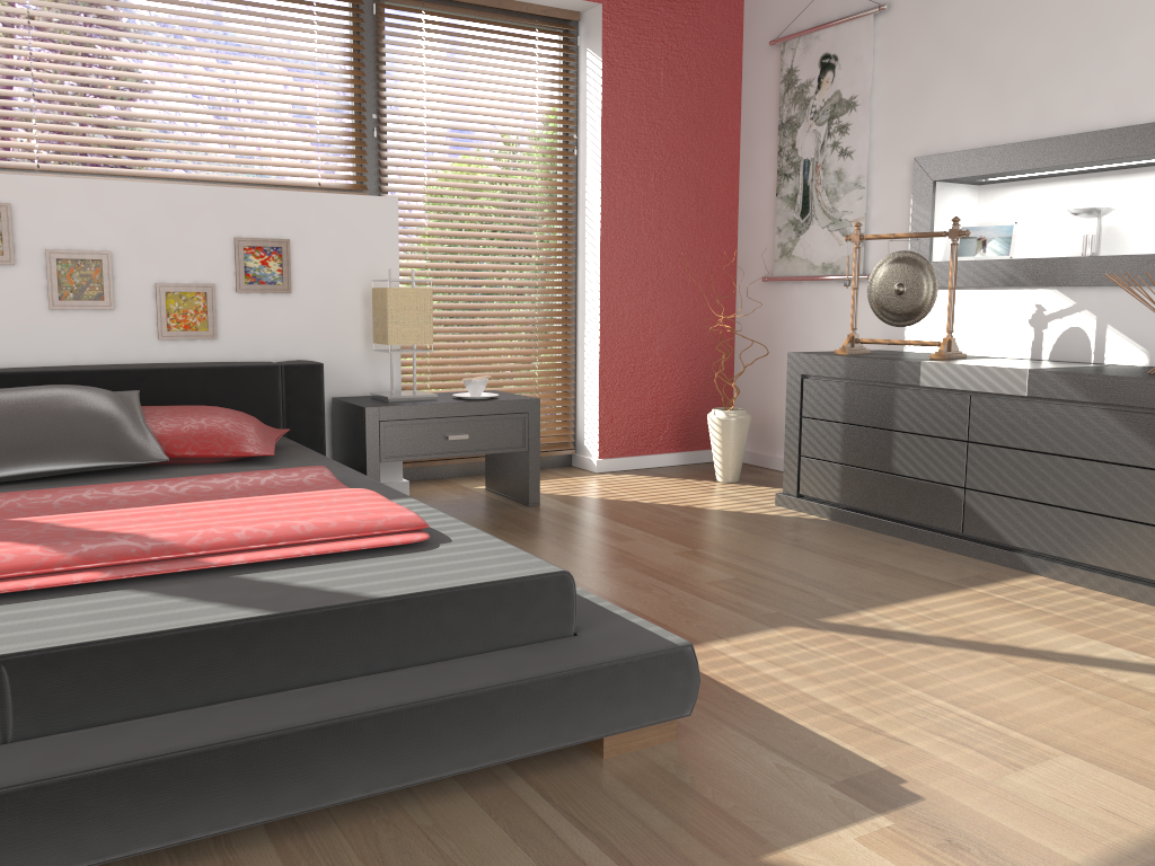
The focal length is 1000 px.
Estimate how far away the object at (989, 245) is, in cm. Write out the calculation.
Endpoints: (959, 243), (1013, 243)
Physical size ≈ 20.8 cm
Size in the image = 1013 - 959 = 54 px
Distance from the camera = focal length * physical size / size in the image = 1000 * 20.8 / 54 = 385.2 cm
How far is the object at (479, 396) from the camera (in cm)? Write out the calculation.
Endpoints: (452, 397), (498, 395)
Physical size ≈ 18.0 cm
Size in the image = sqrt((498 - 452)^2 + (397 - 395)^2) = 46 px
Distance from the camera = focal length * physical size / size in the image = 1000 * 18.0 / 46 = 391.3 cm
